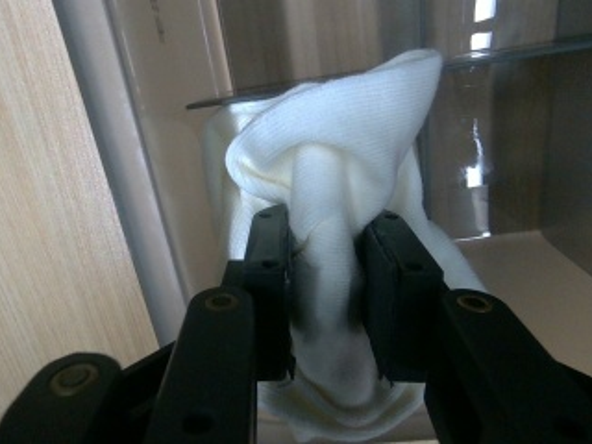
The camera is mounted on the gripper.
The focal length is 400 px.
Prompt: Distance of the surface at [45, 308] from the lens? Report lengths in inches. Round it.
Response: From where the picture was taken, the surface at [45, 308] is about 7 in away.

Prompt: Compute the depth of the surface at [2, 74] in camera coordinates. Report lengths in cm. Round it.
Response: Along the camera's viewing axis, the surface at [2, 74] is 14 cm out.

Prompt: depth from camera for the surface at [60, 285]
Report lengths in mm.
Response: Along the camera's viewing axis, the surface at [60, 285] is 175 mm out.

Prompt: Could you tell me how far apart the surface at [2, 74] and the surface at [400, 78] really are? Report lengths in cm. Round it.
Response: The straight-line distance between the surface at [2, 74] and the surface at [400, 78] is 14 cm.

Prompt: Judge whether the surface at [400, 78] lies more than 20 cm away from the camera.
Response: no

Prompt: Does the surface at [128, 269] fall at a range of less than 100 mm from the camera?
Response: no

